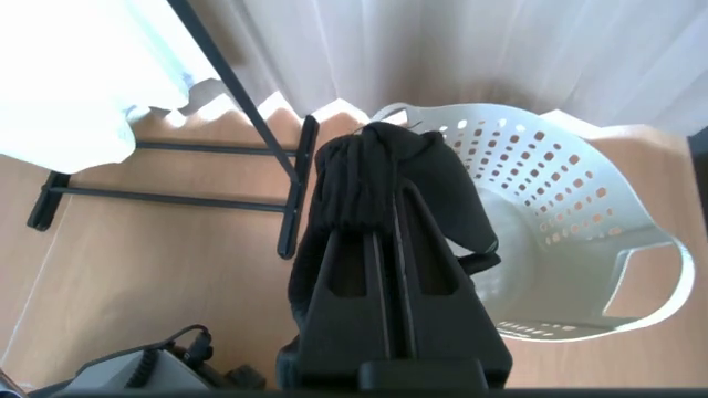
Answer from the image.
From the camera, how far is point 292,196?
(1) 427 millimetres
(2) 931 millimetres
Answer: 2
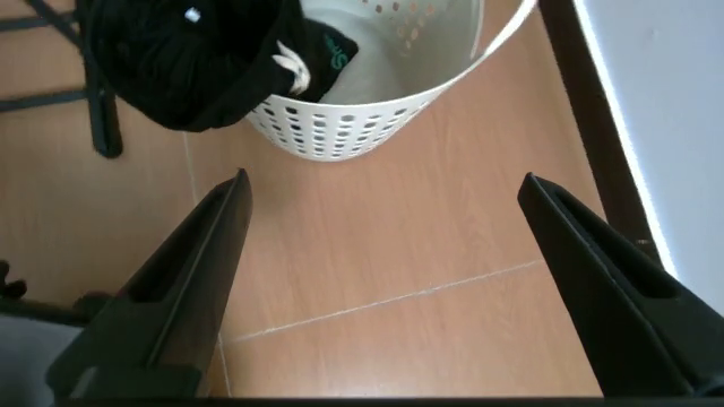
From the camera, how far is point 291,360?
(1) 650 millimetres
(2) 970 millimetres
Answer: 1
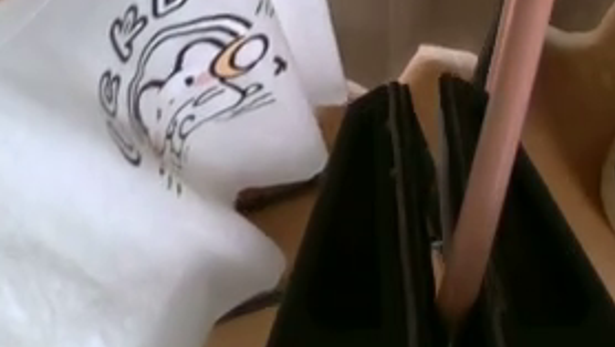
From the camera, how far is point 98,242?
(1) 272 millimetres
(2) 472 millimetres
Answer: 2
